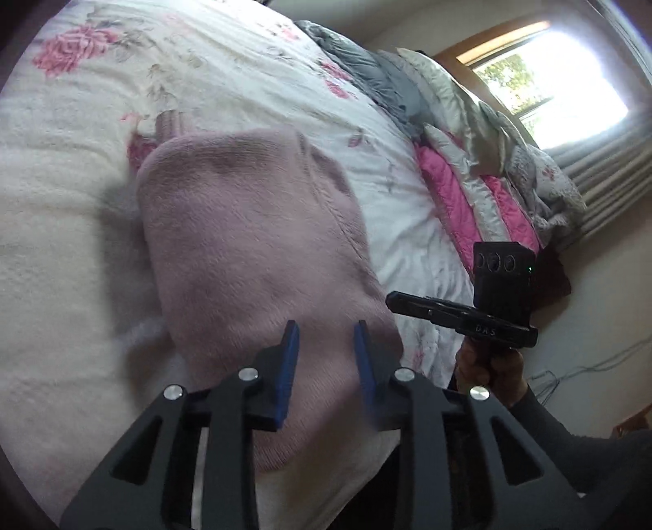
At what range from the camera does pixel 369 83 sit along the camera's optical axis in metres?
0.829

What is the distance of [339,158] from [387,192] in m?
0.140

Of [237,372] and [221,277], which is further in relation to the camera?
[221,277]

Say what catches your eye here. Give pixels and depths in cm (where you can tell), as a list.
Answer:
- pink knit sweater (253, 253): 13.4 cm
- ribbed cuff (169, 122): 14.6 cm
- floral bedspread (61, 228)

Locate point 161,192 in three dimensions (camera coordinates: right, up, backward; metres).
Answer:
(-0.088, 0.040, -0.106)

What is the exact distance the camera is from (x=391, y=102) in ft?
2.737

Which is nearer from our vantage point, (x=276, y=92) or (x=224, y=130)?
(x=224, y=130)

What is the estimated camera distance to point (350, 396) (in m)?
0.167

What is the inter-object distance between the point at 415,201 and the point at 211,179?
563mm

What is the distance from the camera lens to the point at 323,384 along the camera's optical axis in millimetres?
148

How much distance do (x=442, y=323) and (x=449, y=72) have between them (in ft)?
5.962

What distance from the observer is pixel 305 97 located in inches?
14.04

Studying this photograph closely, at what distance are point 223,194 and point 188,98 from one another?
0.475 feet

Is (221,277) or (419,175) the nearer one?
(221,277)

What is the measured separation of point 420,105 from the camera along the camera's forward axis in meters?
0.836

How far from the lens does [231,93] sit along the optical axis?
0.223 meters

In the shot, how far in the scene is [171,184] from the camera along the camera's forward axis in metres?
0.109

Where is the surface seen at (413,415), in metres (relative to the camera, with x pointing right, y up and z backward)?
(0.024, -0.041, -0.059)
